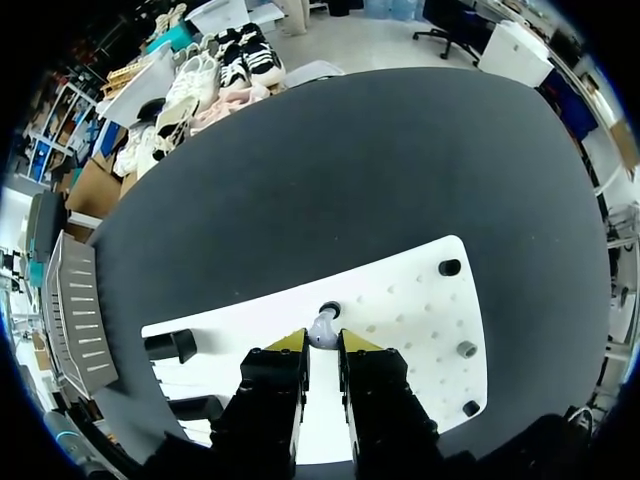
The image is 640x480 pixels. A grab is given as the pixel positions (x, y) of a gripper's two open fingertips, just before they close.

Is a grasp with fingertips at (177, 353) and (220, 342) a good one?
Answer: Yes

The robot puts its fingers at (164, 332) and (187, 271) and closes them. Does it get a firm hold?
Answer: No

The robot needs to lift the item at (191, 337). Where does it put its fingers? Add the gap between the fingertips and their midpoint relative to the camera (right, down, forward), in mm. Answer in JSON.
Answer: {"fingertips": [[183, 303], [210, 378]], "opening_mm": 62, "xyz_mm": [-97, 68, 127]}

